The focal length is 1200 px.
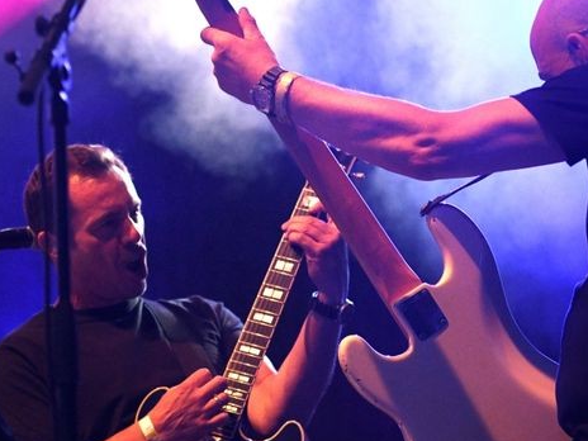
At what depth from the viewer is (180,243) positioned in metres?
6.00

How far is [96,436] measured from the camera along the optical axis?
11.2ft

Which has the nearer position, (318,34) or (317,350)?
(317,350)

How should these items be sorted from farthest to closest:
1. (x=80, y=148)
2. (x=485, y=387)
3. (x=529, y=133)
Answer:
(x=80, y=148) > (x=485, y=387) > (x=529, y=133)

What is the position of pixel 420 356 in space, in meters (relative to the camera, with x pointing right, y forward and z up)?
(0.33, 3.13, -0.36)

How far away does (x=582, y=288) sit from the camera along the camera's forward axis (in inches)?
98.1

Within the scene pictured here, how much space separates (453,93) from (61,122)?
368cm

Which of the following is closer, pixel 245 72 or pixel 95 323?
pixel 245 72

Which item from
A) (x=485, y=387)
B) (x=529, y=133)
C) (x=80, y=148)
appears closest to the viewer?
(x=529, y=133)

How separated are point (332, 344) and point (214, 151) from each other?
9.10ft

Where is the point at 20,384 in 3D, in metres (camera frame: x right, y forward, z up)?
(-0.76, 3.45, -0.46)

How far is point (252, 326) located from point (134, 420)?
44 cm

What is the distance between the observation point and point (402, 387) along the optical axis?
311cm

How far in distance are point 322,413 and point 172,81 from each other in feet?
6.06

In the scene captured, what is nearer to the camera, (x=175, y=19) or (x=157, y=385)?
(x=157, y=385)

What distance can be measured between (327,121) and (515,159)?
1.45 ft

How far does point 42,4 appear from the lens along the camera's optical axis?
6.57 metres

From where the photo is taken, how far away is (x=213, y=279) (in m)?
5.96

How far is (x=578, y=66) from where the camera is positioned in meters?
2.64

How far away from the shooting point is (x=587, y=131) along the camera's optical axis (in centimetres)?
243

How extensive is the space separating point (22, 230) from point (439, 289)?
3.98 ft

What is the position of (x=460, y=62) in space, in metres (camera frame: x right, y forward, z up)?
(0.82, 5.89, 0.78)

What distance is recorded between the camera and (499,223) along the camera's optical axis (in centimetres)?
590
